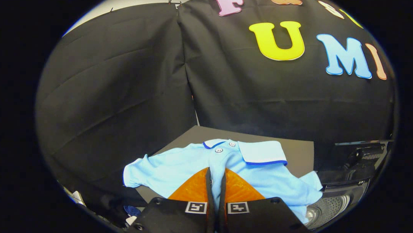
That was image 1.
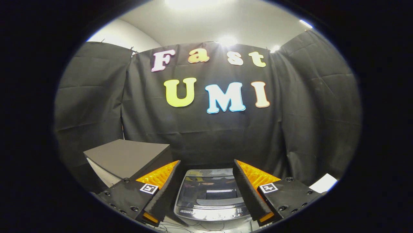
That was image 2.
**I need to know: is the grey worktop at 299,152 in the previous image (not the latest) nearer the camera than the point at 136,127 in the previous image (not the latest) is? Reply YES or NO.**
YES.

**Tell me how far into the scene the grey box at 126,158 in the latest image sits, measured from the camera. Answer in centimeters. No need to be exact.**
About 25 centimeters.

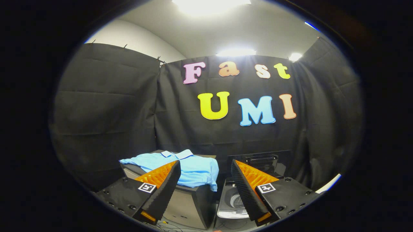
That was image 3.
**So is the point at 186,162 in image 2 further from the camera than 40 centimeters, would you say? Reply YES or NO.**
YES.

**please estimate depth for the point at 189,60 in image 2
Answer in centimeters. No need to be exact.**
About 93 centimeters.

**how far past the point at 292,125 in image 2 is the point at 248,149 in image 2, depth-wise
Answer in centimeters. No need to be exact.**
About 22 centimeters.

